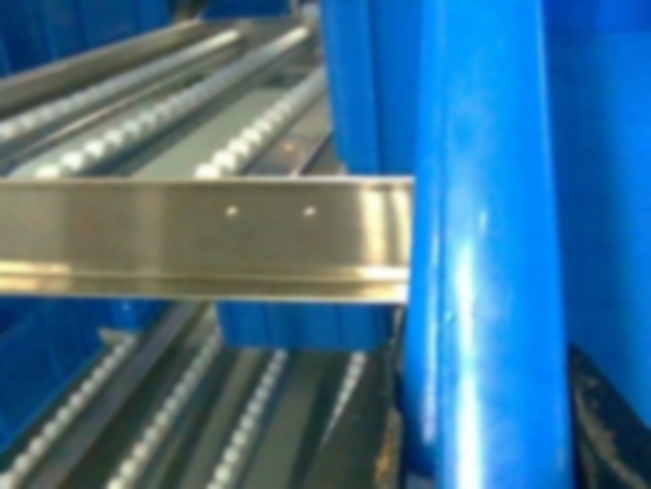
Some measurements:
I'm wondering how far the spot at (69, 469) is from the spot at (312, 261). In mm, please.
806 millimeters.
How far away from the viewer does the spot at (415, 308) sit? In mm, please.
89 millimeters.
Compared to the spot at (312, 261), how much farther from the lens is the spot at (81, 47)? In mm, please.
590 millimeters.
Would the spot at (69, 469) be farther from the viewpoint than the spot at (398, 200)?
Yes.
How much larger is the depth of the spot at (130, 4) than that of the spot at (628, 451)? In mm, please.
1149 millimeters.
